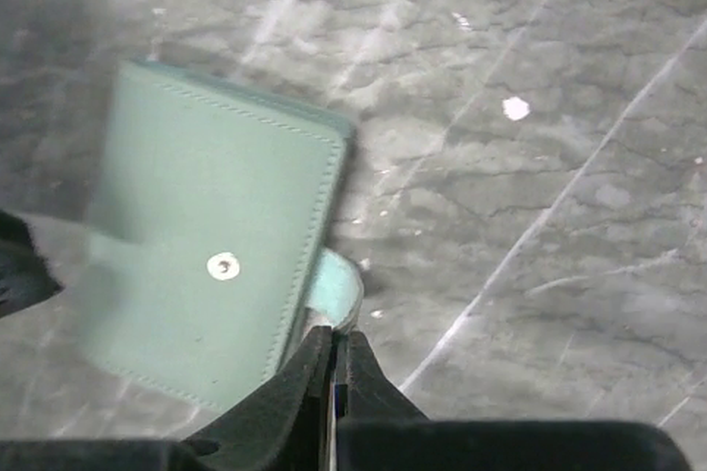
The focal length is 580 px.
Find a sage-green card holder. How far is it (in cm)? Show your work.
Pixel: (209, 261)
Opposite edges: (89, 216), (357, 273)
Size in pixels = sqrt((357 - 89)**2 + (273 - 216)**2) = 274 px
Real size ~ 9.2 cm
Depth = focal length * real size / size in pixels = 580 * 9.2 / 274 = 19.5 cm
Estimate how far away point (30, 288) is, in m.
0.169
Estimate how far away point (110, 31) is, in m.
0.187
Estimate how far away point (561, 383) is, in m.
0.194
